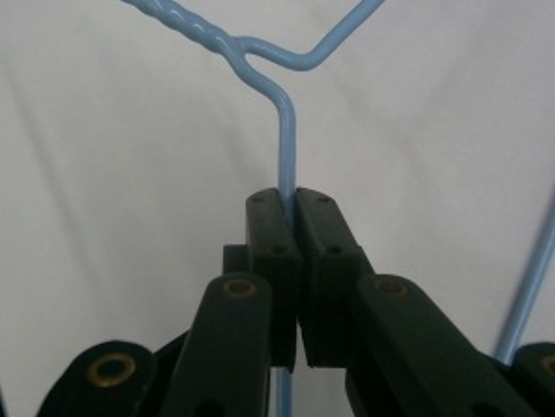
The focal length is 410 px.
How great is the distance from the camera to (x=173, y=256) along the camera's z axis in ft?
0.531

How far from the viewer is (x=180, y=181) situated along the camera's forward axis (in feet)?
0.545

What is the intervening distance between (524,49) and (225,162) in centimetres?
11.6

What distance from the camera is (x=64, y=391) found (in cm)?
5.1

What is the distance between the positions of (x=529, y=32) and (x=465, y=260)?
0.085m

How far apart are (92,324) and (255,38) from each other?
136 millimetres

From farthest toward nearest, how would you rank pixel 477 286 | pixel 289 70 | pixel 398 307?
pixel 289 70, pixel 477 286, pixel 398 307

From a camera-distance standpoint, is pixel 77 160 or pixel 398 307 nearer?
pixel 398 307

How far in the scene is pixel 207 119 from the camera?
0.168m

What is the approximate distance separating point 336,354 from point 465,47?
12.9 cm

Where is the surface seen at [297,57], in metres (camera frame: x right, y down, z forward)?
(0.008, -0.060, 0.163)

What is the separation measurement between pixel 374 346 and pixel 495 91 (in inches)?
4.87

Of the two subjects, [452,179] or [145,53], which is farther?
[145,53]

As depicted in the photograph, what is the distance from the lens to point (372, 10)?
0.161 m

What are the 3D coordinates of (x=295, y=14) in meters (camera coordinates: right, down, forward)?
(0.007, -0.080, 0.168)

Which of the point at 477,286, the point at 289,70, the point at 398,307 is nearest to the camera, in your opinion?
the point at 398,307

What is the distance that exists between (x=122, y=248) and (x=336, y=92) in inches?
4.22

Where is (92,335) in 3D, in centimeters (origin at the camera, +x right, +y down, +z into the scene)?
(-7.6, 5.2, 16.3)

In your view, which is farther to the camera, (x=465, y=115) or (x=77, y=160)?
(x=77, y=160)

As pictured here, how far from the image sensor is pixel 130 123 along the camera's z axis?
174 mm

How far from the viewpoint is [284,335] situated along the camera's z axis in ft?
0.260

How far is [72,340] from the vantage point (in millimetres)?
164

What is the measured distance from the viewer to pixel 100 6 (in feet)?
0.609
